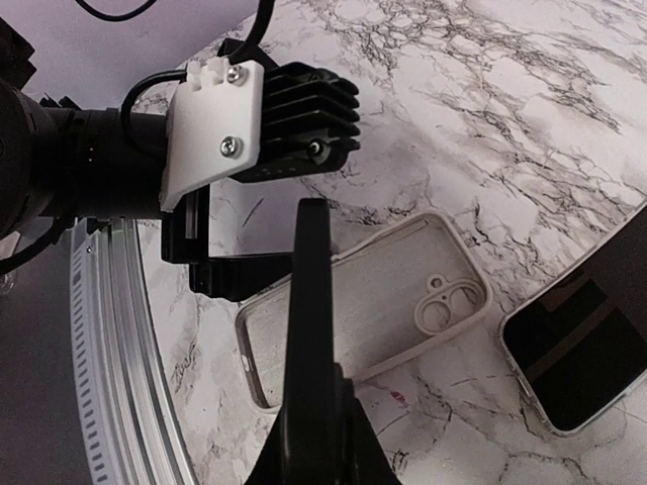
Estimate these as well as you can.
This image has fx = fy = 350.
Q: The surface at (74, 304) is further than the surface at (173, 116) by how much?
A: Approximately 204mm.
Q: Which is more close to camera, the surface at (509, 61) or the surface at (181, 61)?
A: The surface at (509, 61) is nearer.
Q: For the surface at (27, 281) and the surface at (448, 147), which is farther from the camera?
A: The surface at (27, 281).
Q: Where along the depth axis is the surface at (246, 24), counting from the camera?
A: I'd say 493mm.
